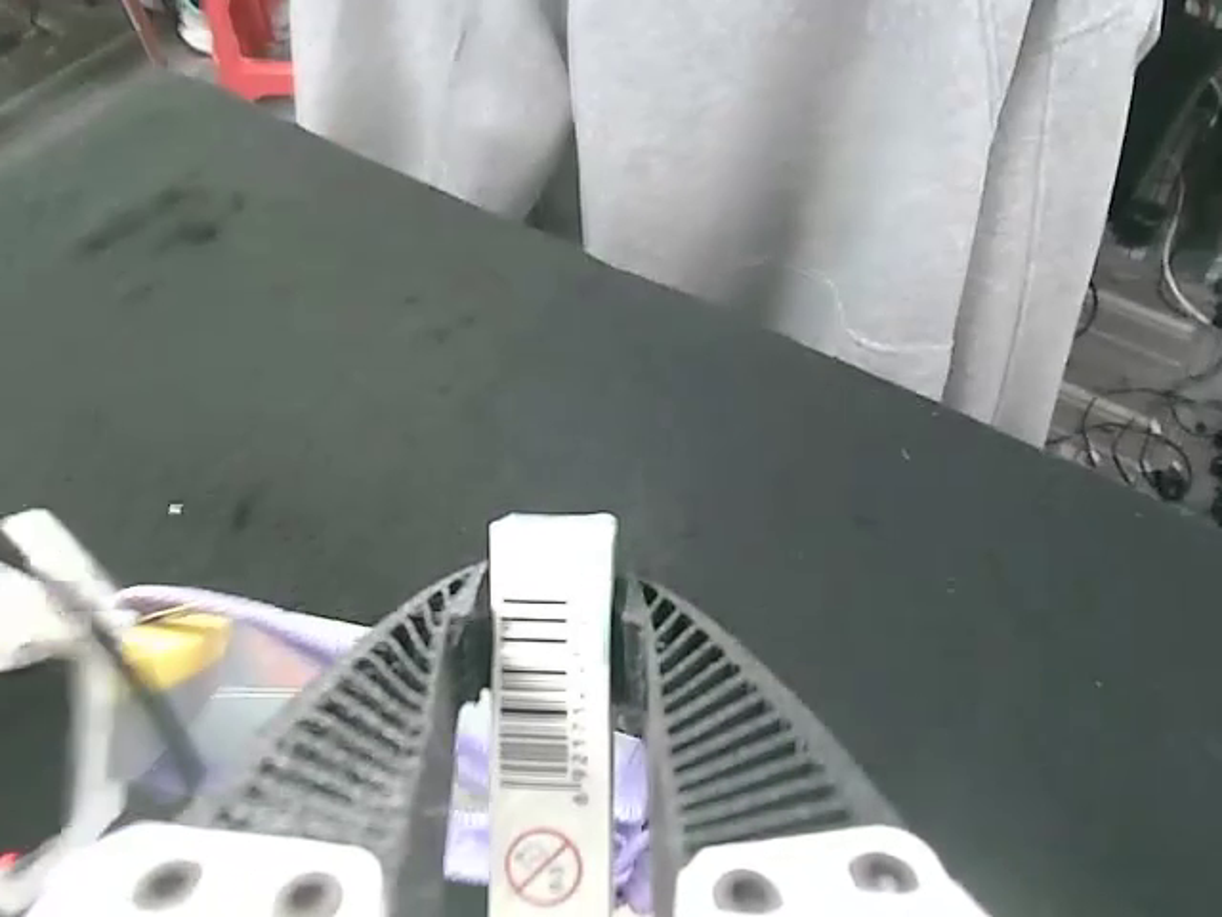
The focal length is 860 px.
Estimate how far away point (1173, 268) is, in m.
1.29
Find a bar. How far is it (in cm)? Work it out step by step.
Pixel: (556, 660)
Edge pixels: (491, 715), (610, 715)
Span in pixels = 610 − 491 = 119 px
Real span ≈ 1.7 cm
Depth = focal length × real span / span in pixels = 860 × 1.7 / 119 = 12.3 cm
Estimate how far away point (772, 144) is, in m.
0.49
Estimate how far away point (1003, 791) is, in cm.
35.3
